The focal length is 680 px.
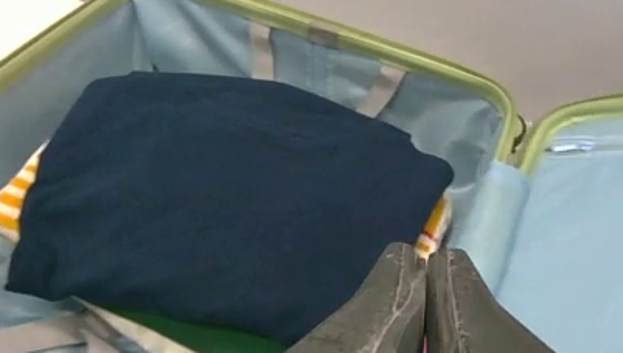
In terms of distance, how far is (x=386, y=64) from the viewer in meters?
0.669

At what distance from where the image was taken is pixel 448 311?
0.099 m

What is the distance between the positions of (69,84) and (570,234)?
1.536ft

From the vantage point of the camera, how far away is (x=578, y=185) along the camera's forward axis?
1.760 feet

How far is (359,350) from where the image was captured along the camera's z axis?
0.282 feet

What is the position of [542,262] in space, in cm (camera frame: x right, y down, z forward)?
(17.5, 6.5, 48.7)

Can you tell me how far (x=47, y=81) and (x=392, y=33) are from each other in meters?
0.343

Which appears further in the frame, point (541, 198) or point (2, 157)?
point (2, 157)

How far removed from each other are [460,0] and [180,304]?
40.2cm

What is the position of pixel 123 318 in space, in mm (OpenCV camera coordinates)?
(-133, 103, 524)

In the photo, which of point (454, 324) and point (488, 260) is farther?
point (488, 260)

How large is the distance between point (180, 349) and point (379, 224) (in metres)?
0.167

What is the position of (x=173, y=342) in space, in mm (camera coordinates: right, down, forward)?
(-95, 119, 507)

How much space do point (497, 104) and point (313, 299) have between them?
26.8cm

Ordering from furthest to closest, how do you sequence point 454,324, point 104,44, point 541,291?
point 104,44 > point 541,291 > point 454,324

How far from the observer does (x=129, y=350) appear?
0.523 meters

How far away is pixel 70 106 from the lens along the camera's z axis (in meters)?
0.669

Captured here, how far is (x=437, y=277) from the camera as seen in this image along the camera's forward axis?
11.6 centimetres

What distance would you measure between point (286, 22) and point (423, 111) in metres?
0.163

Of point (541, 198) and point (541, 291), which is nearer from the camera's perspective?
point (541, 291)

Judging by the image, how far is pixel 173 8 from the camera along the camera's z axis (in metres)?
0.731

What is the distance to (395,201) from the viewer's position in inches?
20.74

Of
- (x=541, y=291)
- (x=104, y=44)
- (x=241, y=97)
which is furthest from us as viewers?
(x=104, y=44)
